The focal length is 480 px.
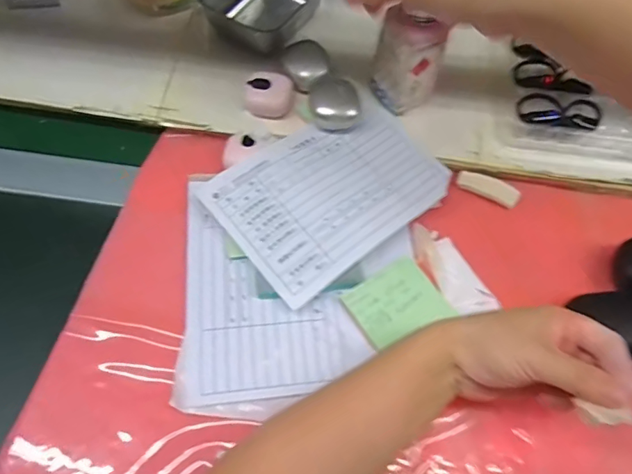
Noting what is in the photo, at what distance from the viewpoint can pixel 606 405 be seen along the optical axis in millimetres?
281

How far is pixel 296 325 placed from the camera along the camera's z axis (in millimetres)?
400

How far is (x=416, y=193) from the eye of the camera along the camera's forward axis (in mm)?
457

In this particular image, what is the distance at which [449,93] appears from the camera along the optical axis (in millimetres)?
535

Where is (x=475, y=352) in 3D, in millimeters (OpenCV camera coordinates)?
(105, 76, 311)

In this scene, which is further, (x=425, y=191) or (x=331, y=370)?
(x=425, y=191)

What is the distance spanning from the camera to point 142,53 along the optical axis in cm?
54.6

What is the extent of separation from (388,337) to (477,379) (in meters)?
0.091

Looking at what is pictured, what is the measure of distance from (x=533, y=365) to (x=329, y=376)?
0.502ft

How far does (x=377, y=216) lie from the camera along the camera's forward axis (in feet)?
1.426

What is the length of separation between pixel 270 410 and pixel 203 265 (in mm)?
137

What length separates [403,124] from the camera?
499 millimetres

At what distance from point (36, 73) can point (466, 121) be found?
468 millimetres

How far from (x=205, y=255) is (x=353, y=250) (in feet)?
0.430

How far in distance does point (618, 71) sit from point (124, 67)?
18.92 inches

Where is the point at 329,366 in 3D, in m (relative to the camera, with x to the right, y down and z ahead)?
(0.011, 0.104, 0.383)

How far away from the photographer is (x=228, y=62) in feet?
1.716

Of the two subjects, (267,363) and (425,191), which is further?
(425,191)

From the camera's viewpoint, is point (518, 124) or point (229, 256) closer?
point (229, 256)

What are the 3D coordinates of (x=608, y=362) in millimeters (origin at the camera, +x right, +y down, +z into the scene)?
(183, 79, 295)

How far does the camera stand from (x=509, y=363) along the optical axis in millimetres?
303

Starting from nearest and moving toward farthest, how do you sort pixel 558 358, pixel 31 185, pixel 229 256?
pixel 558 358 → pixel 229 256 → pixel 31 185

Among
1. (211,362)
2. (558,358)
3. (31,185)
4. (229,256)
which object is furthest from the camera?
(31,185)
